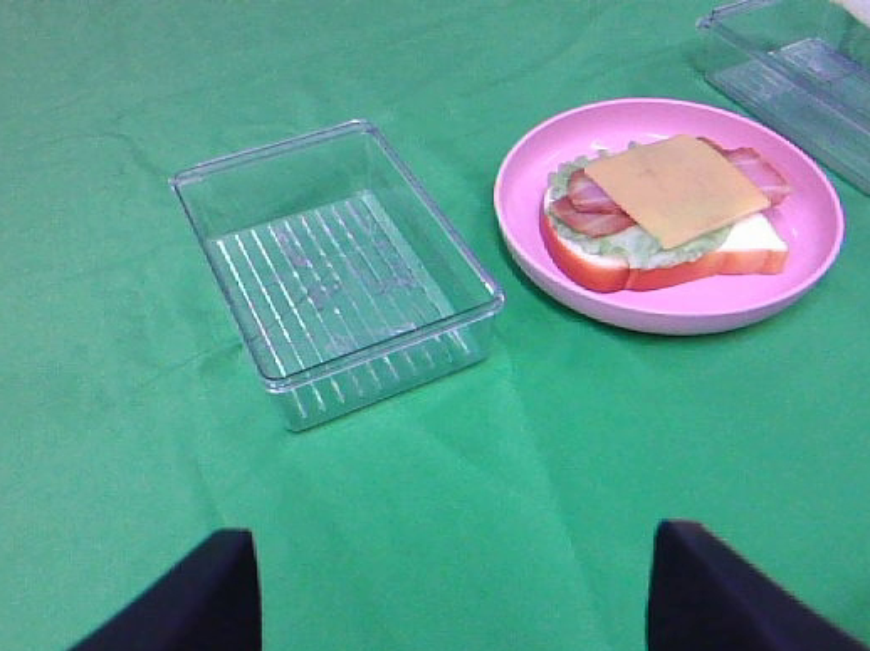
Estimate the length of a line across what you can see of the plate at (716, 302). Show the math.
Physical span ≈ 20.6 cm
Edge pixels: (498, 174), (833, 258)
Span in pixels = √((833 - 498)² + (258 - 174)²) = 345 px
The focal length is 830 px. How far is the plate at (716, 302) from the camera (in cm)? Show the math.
Distance = focal length × physical span / span in pixels = 830 × 20.6 / 345 = 49.6 cm
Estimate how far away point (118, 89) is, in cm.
65.9
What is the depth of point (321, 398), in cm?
42.8
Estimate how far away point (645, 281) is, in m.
0.491
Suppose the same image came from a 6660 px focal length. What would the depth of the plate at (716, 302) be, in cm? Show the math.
Distance = focal length × physical span / span in pixels = 6660 × 20.6 / 345 = 397.7 cm
